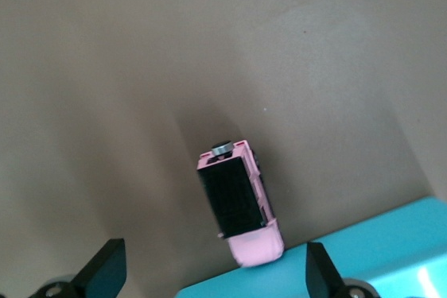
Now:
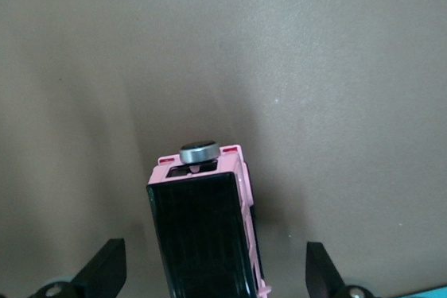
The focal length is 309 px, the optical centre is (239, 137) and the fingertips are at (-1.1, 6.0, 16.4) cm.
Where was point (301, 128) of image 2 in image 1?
[283, 122]
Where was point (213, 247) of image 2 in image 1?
[236, 195]
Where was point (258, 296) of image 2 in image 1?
[268, 223]
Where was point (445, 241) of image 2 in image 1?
[387, 181]
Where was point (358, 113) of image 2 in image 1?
[317, 108]
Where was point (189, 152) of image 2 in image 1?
[217, 149]
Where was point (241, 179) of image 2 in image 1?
[248, 159]
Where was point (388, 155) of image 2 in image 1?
[342, 132]
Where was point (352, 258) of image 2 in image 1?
[330, 200]
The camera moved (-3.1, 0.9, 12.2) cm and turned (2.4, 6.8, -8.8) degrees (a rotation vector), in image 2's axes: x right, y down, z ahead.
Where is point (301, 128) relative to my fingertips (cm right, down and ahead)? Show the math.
In image 1: (283, 122)
Lens distortion: small
With the camera's turn undone = (283, 122) rotated by (-2.4, -6.8, 8.8) degrees = (247, 139)
Disparity in x = 247 - 301 = -54 px
Pixels from centre = 247 - 239 = 8 px
Depth = (focal length * move right - pixels from centre * move ahead) / disparity = (309 * (-3.1) - 8 * 12.2) / (-54) = (-957.9 - 97.6) / (-54) = -1055.5 / (-54) = 19.5 cm
Right of the camera = (x - centre x) * depth / focal length = (301 - 239) * 19.5 / 309 = 3.9 cm
Down from the camera = (y - centre y) * depth / focal length = (128 - 137) * 19.5 / 309 = -0.6 cm
From the fingertips = (right, down, depth) - fingertips = (3.9, -0.6, 19.5) - (-1.1, 6.0, 16.4) = (5.0, -6.6, 3.1) cm
Would the fingertips close on that exact spot? no
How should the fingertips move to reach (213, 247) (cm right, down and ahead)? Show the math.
In image 1: (236, 195)
Lens distortion: small
With the camera's turn undone = (236, 195) rotated by (-2.4, -6.8, 8.8) degrees = (189, 205)
Disparity in y = 205 - 247 = -42 px
Pixels from centre = 205 - 137 = 68 px
Depth = (focal length * move down - pixels from centre * move ahead) / disparity = (309 * 0.9 - 68 * 12.2) / (-42) = (278.1 - 829.6) / (-42) = -551.5 / (-42) = 13.1 cm
Right of the camera = (x - centre x) * depth / focal length = (213 - 239) * 13.1 / 309 = -1.1 cm
Down from the camera = (y - centre y) * depth / focal length = (247 - 137) * 13.1 / 309 = 4.7 cm
From the fingertips = (right, down, depth) - fingertips = (-1.1, 4.7, 13.1) - (-1.1, 6.0, 16.4) = (0.0, -1.3, -3.3) cm
Would the fingertips close on that exact spot? maybe
